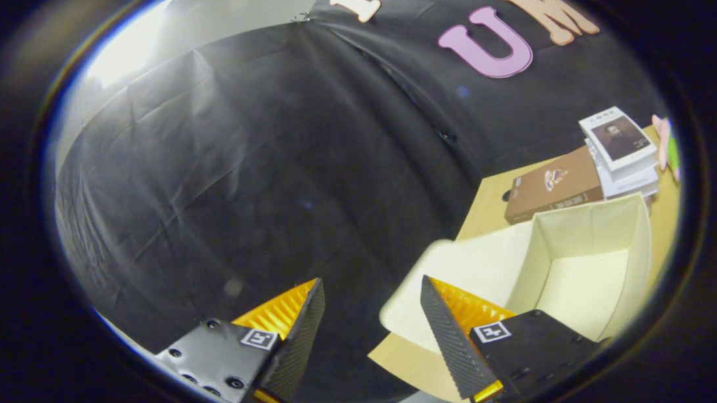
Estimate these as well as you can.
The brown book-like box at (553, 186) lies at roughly 0.356 m from the camera.
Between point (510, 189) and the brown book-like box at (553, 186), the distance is 0.226 m.
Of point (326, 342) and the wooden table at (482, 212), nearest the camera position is point (326, 342).
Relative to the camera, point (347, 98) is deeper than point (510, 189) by 0.146 m.
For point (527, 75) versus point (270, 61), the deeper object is point (270, 61).
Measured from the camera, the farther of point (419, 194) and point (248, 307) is point (419, 194).
